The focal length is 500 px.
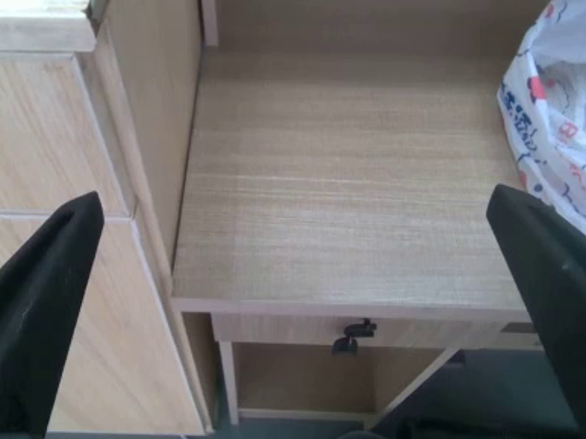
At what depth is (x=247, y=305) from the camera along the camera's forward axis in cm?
40.3

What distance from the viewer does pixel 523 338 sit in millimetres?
517

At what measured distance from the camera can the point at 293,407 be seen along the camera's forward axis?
2.958ft

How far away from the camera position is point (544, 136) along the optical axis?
456mm

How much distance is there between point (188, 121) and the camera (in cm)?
46.8

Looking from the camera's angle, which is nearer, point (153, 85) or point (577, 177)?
point (153, 85)

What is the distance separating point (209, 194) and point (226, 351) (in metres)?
0.23

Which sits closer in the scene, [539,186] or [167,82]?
[167,82]

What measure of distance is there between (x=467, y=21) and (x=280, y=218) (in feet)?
1.24

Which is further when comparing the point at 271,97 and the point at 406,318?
the point at 271,97

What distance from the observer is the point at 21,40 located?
194 mm

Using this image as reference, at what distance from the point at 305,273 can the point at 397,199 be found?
11.8cm

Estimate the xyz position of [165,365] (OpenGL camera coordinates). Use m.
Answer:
(-0.144, -0.165, -0.551)

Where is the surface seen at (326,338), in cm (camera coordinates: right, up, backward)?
(3.0, -11.5, -48.9)

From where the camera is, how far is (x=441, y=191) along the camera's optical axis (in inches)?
18.89

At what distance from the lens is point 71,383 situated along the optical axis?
604 millimetres

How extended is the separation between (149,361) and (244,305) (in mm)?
194

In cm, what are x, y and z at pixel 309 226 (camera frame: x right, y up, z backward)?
(1.3, -0.6, -44.4)

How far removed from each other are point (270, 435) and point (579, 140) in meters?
0.76

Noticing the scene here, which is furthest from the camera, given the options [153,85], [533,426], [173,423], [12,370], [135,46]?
[533,426]

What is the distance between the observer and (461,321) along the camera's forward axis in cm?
43.3

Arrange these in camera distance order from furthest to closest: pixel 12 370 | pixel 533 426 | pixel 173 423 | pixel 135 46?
pixel 533 426
pixel 173 423
pixel 135 46
pixel 12 370
